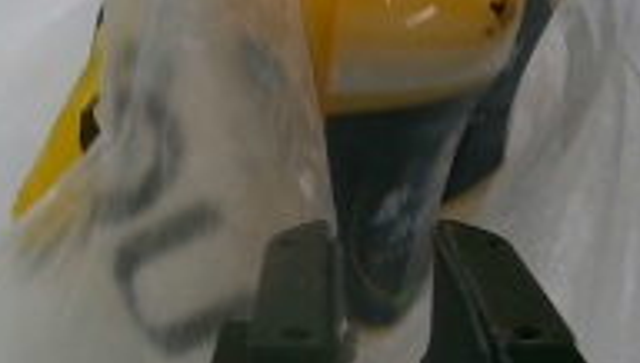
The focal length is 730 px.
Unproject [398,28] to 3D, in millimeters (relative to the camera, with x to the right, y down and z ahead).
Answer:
(13, -25, 119)

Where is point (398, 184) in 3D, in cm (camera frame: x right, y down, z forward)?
(1.4, 0.1, 13.4)

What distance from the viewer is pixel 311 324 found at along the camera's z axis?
0.076 m

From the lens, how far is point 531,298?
0.084 meters

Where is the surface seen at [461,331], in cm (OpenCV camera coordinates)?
(1.7, 1.8, 8.4)

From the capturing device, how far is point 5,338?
0.215 meters

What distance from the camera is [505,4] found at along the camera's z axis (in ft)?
0.377

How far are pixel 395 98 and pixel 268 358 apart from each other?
0.052 meters

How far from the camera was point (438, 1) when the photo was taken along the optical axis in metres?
0.120

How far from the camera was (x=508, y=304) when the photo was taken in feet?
0.268

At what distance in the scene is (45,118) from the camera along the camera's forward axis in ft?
0.938

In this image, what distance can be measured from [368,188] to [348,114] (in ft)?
0.074

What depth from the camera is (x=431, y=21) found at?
0.394 feet

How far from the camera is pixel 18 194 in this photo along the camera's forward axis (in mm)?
254
